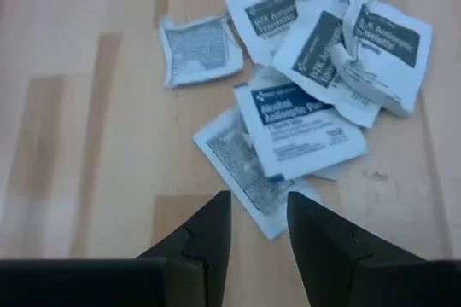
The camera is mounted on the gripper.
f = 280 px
Query: Which way should the camera turn, left or right, for the packet at pixel (x=380, y=60) to still be visible after whatever is at the centre of the current view has left the frame? Return JSON.
Result: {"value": "right"}
Query: The packet at pixel (x=380, y=60) sits toward which compass direction, east or west, if this photo was taken with the camera level and looking north? Return JSON.
Result: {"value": "east"}
